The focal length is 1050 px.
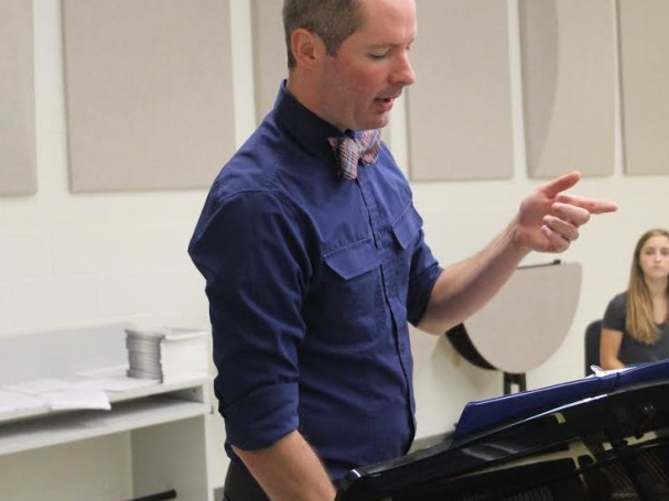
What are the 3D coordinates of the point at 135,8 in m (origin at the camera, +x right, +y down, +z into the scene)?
(-0.76, -0.92, 4.02)

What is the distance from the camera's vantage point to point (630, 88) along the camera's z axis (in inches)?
245

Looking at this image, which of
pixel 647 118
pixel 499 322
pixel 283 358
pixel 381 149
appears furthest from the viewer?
pixel 647 118

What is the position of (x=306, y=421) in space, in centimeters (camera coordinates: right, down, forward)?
(-4, 27, 168)

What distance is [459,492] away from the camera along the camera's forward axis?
1376 millimetres

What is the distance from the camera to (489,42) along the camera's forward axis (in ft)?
17.6

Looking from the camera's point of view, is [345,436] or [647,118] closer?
[345,436]

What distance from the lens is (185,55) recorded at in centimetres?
417

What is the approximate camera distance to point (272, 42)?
4.42 m

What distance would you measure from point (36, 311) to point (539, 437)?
273cm

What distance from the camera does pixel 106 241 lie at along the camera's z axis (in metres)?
3.98

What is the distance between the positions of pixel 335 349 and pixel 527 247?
39 cm

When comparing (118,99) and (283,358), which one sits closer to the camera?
(283,358)

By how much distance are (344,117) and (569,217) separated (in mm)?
406

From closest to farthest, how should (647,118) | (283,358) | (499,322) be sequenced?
(283,358) → (499,322) → (647,118)

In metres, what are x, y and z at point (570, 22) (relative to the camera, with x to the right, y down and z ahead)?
(1.30, -1.26, 5.75)

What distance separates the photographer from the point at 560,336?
5429 millimetres

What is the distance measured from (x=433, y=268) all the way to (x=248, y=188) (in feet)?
1.77

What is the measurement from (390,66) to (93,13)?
2.59 meters

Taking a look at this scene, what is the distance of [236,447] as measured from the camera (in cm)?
157

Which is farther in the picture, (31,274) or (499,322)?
(499,322)

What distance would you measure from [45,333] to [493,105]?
2655 mm

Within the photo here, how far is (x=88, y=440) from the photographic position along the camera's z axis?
13.0 ft
